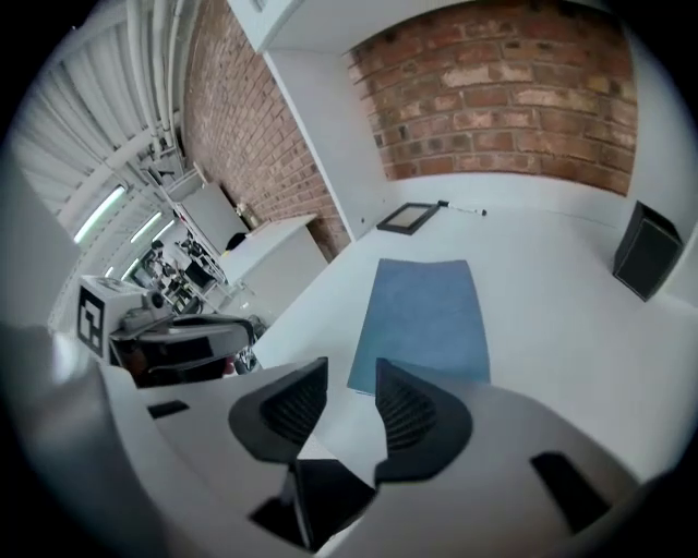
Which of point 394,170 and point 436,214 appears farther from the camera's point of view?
point 394,170

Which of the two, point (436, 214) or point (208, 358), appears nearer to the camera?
point (208, 358)

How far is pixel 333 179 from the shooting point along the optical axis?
1.151ft

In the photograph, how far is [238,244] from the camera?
1.39 meters

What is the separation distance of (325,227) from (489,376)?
41.74 inches

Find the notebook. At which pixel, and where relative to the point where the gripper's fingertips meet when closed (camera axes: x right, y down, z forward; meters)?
(425, 311), offset (0.109, -0.008, 0.113)

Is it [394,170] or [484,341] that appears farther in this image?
[394,170]

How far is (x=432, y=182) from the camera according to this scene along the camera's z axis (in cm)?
41.2

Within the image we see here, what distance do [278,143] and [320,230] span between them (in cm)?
59.6

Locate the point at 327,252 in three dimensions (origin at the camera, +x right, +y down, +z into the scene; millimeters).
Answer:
(-192, -207, 1233)

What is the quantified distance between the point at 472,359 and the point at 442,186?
45.0 cm

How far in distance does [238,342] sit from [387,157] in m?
0.66

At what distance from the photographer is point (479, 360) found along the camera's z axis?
0.485 ft

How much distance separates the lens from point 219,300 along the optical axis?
2620mm

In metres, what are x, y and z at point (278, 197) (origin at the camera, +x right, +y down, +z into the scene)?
(-0.559, -0.616, 1.108)

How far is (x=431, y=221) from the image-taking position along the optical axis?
0.39m

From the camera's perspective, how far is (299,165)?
2.487 feet

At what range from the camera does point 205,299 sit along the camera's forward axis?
2.22 meters
